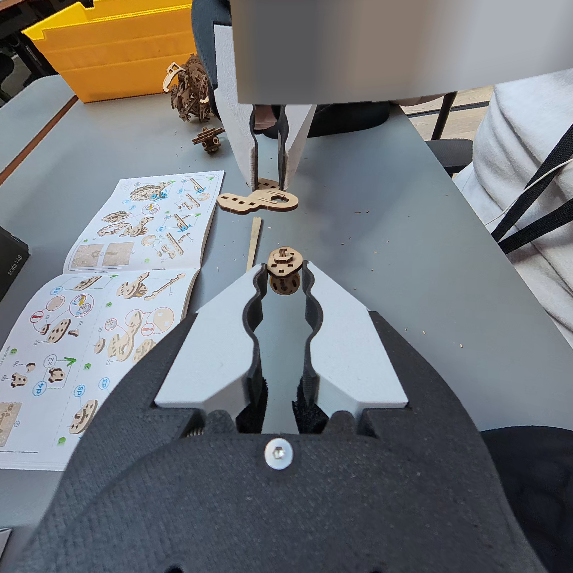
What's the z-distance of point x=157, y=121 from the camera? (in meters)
roughly 0.401 m
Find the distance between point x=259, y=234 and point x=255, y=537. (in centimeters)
roughly 22.5 cm
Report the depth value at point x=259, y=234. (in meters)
roughly 0.243 m
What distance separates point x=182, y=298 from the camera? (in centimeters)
roughly 19.7 cm
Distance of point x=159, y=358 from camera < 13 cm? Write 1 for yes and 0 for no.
1
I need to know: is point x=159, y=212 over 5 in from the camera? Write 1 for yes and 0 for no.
1
